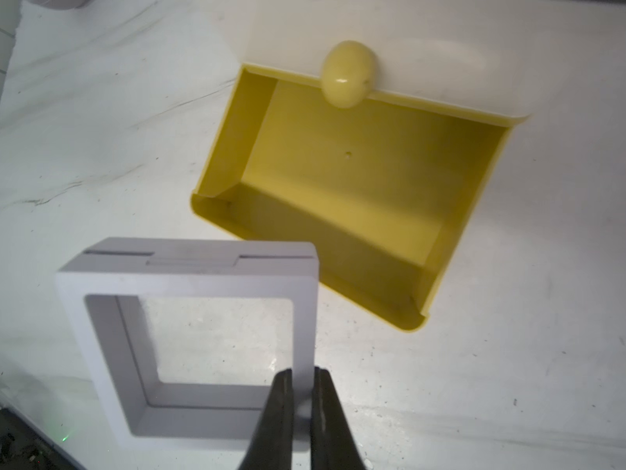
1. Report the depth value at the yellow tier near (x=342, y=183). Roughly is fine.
24 cm
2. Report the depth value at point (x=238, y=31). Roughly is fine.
16 cm
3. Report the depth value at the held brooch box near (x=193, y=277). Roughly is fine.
7 cm
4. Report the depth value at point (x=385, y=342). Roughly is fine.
23 cm
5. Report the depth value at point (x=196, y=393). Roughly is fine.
10 cm
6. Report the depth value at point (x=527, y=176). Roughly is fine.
21 cm
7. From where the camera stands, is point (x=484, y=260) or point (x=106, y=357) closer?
point (x=106, y=357)
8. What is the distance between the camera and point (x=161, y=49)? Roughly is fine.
30 cm
